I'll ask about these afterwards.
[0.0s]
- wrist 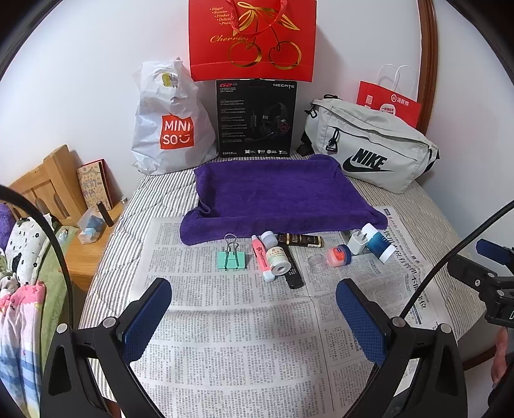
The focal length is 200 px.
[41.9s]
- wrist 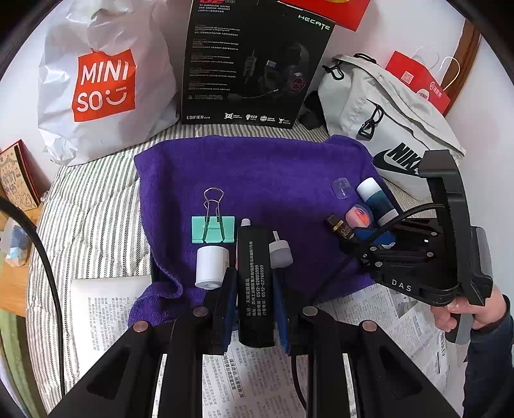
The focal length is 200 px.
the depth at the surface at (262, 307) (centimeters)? Maybe 10.7 cm.
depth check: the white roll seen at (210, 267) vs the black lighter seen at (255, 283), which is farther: That's the white roll.
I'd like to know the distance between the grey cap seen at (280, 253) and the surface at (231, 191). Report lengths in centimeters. roughly 9.5 cm
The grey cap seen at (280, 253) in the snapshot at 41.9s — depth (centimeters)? Around 17.9 cm.
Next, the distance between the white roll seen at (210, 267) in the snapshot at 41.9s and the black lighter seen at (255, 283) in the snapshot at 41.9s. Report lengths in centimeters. The distance is about 5.2 cm.
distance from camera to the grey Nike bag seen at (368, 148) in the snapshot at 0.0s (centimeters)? 42.2 cm.
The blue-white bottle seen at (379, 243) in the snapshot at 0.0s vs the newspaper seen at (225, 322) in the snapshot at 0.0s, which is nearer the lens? Pretty sure it's the newspaper.
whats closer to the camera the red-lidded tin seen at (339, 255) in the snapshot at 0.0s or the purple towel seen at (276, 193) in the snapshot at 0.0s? Going with the red-lidded tin.
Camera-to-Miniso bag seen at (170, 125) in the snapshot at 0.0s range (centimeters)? About 40.1 cm from the camera.
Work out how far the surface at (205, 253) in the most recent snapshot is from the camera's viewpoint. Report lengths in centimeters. Roughly 15.8 cm from the viewpoint.
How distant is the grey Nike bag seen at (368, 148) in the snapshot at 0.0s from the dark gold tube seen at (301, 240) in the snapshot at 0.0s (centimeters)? It comes to 32.7 cm.
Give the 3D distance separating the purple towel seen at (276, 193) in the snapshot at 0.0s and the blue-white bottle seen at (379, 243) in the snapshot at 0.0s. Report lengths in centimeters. Straight line: 23.8 cm.
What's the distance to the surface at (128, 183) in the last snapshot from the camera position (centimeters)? Around 21.4 cm.
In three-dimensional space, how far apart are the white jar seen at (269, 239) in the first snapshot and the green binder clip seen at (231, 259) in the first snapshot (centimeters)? Just about 6.8 cm.
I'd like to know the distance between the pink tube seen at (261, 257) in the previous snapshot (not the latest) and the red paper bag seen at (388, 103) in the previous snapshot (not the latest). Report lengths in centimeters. Roughly 60.4 cm in a straight line.
